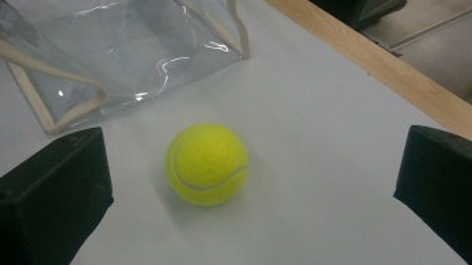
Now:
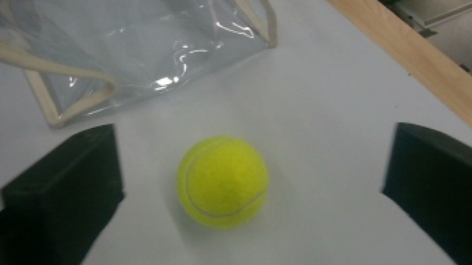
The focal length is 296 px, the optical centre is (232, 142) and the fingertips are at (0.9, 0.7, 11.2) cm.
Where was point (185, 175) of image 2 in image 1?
[172, 156]
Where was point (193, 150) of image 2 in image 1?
[179, 135]
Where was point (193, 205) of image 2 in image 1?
[181, 181]
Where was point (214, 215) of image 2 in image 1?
[201, 188]
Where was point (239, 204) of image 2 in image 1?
[222, 175]
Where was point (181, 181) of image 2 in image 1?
[169, 161]
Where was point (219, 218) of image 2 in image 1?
[204, 190]
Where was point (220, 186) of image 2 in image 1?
[204, 160]
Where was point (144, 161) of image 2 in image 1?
[134, 158]
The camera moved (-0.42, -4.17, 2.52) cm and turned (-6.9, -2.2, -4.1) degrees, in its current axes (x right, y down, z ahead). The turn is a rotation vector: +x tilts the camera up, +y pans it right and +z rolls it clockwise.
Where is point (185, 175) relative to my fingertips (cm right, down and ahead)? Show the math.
Match in image 1: (172, 156)
Lens distortion: small
Without the rotation = (172, 156) rotated by (6.9, 2.2, 4.1) degrees = (184, 116)
Shift in y = 116 - 175 = -59 px
Pixels from centre = 116 - 142 = -26 px
Depth = (focal length · move down - pixels from centre · move ahead) / shift = (296 · (-4.17) - (-26) · 2.52) / (-59) = (-1234.32 - (-65.52)) / (-59) = -1168.8 / (-59) = 19.8 cm
Right of the camera = (x - centre x) · depth / focal length = (185 - 232) · 19.8 / 296 = -3.1 cm
Down from the camera = (y - centre y) · depth / focal length = (175 - 142) · 19.8 / 296 = 2.2 cm
From the fingertips = (right, down, depth) - fingertips = (-3.1, 2.2, 19.8) - (0.9, 0.7, 11.2) = (-4.0, 1.5, 8.6) cm
Would closing now pinch that exact spot? no
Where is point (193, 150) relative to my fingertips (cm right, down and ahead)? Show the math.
Match in image 1: (179, 135)
Lens distortion: small
Without the rotation = (179, 135) rotated by (6.9, 2.2, 4.1) degrees = (192, 96)
Shift in y = 96 - 150 = -54 px
Pixels from centre = 96 - 142 = -46 px
Depth = (focal length · move down - pixels from centre · move ahead) / shift = (296 · (-4.17) - (-46) · 2.52) / (-54) = (-1234.32 - (-115.92)) / (-54) = -1118.4 / (-54) = 20.7 cm
Right of the camera = (x - centre x) · depth / focal length = (193 - 232) · 20.7 / 296 = -2.7 cm
Down from the camera = (y - centre y) · depth / focal length = (150 - 142) · 20.7 / 296 = 0.6 cm
From the fingertips = (right, down, depth) - fingertips = (-2.7, 0.6, 20.7) - (0.9, 0.7, 11.2) = (-3.6, -0.1, 9.5) cm
Would closing now pinch that exact spot? no
